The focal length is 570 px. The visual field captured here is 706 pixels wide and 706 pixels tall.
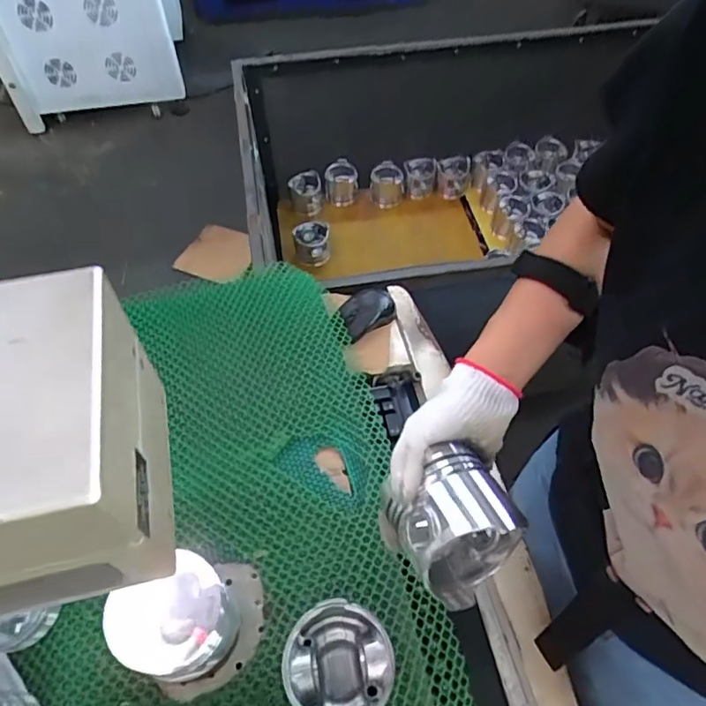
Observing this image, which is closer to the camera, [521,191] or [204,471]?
[204,471]

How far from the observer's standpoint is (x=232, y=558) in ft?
1.872

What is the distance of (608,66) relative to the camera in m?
1.399

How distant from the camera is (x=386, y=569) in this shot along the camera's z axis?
22.19 inches

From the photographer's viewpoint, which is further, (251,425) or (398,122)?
(398,122)

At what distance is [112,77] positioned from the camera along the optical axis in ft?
6.893

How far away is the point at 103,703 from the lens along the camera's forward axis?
1.625 feet

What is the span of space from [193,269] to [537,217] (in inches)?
41.34

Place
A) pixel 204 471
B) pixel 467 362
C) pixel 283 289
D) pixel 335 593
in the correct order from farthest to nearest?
pixel 283 289 > pixel 204 471 > pixel 335 593 > pixel 467 362

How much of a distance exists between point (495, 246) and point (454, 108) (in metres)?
0.364

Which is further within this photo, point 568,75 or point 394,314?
point 568,75

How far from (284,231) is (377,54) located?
1.580 feet

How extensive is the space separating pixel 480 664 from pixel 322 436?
0.957ft

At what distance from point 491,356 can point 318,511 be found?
0.852ft

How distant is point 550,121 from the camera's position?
4.976 ft

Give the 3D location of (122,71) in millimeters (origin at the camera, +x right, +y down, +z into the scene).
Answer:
(-854, -1040, 2101)

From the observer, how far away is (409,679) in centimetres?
51.1

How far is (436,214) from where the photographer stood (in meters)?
1.523

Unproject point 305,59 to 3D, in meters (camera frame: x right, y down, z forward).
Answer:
(-0.106, -0.660, 1.277)

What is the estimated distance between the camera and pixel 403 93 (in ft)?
4.387

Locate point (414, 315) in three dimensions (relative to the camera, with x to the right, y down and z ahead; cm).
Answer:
(9.0, -5.5, 83.7)

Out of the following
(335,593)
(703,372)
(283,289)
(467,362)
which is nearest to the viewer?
(703,372)

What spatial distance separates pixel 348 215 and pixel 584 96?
2.224ft
